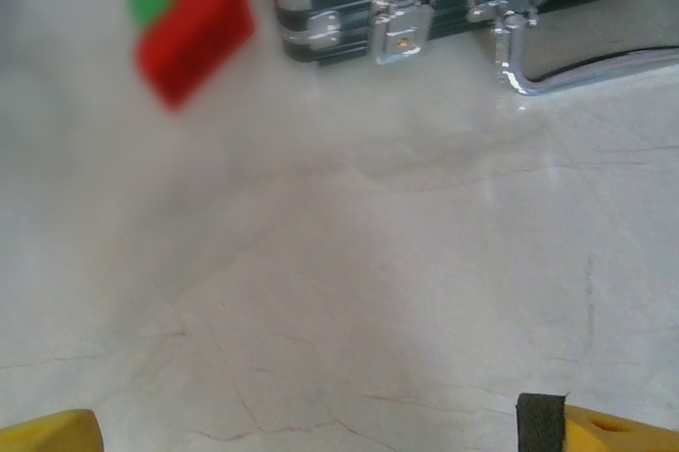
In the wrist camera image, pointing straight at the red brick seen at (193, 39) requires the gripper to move up.
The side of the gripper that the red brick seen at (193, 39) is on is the left.
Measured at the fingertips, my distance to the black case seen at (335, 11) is 0.17 m.
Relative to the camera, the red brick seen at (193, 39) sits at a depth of 0.21 m.
